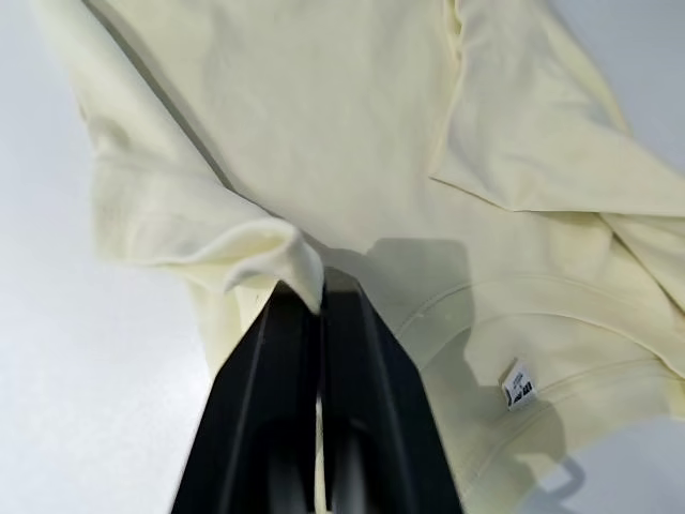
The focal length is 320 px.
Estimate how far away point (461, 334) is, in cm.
14.4
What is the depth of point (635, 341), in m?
0.150
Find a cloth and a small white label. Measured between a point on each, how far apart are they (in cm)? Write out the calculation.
Cloth: pixel (443, 147), depth ≈ 16.2 cm
Small white label: pixel (517, 386), depth ≈ 14.2 cm
Offset across the image ≈ 11.5 cm
Depth offset = 16.2 - 14.2 = 2.0 cm
Distance = √(offset across the image² + depth offset²) = √(11.5² + 2.0²) = 11.7 cm
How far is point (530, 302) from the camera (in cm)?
15.0
